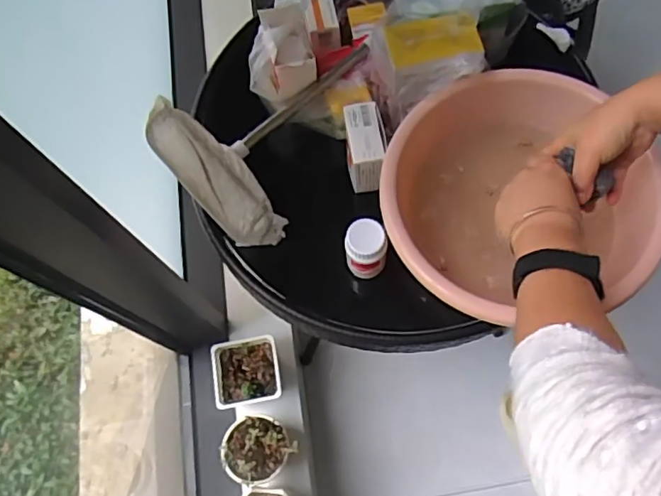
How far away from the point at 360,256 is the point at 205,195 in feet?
0.692

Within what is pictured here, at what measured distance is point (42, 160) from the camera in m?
0.492

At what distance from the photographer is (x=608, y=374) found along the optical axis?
296 millimetres

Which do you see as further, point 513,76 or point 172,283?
point 172,283

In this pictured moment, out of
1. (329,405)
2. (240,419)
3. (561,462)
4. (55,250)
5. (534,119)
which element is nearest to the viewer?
(561,462)

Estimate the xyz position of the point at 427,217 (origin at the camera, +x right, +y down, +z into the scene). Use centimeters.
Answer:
(11.7, -3.7, 65.2)

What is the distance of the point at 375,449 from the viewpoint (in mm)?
1166

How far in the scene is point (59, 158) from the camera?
227.8 centimetres

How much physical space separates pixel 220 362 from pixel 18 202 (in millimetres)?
626

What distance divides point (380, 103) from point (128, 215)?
217.1 cm

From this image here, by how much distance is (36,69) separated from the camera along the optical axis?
207.2 centimetres

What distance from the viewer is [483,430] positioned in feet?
3.867

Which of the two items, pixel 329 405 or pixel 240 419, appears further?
pixel 329 405

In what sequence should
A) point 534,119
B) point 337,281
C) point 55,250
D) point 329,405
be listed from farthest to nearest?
point 329,405 → point 337,281 → point 534,119 → point 55,250

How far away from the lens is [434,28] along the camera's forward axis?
2.073 ft

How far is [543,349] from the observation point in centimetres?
34.0

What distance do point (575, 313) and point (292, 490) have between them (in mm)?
803

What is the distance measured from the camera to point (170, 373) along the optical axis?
109.2 cm

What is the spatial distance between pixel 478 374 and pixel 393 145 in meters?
0.732

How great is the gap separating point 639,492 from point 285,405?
2.808ft

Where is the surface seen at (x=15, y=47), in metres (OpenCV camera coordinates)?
(-1.105, -0.706, 2.008)

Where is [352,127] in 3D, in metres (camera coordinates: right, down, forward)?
(0.027, -0.144, 0.654)

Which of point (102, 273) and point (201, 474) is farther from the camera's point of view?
point (201, 474)
